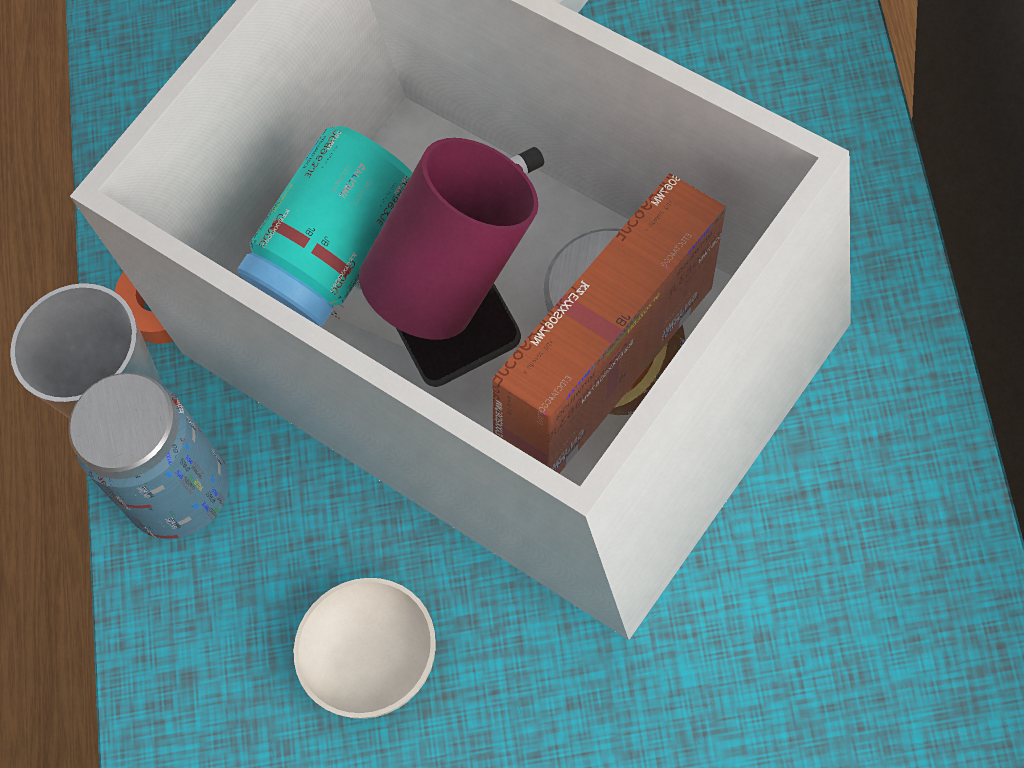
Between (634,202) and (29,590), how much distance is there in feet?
3.56

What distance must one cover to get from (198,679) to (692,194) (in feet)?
1.47

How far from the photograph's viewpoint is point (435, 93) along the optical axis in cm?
139.6

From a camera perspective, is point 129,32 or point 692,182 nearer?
point 692,182

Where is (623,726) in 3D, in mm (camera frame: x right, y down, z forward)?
(69, 212, 1223)

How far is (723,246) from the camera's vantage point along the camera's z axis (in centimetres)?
130.4

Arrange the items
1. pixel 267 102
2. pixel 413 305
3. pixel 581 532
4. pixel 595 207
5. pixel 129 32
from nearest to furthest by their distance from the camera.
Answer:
pixel 581 532 < pixel 413 305 < pixel 267 102 < pixel 595 207 < pixel 129 32

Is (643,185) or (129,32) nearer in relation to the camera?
(643,185)

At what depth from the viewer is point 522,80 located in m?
1.28

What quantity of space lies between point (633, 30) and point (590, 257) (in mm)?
210

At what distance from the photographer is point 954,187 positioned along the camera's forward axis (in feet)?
6.10

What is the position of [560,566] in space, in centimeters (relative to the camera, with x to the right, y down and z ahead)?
(2.9, 11.0, 119.0)

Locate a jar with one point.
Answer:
(325, 223)

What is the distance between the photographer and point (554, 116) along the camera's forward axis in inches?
51.14

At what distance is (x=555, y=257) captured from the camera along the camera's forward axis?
1.33m

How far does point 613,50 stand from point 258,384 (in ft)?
1.08

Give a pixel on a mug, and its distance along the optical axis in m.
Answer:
[446,247], 1.152 m

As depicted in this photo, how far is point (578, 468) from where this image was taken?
1.30m

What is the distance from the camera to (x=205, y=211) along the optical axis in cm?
129.3
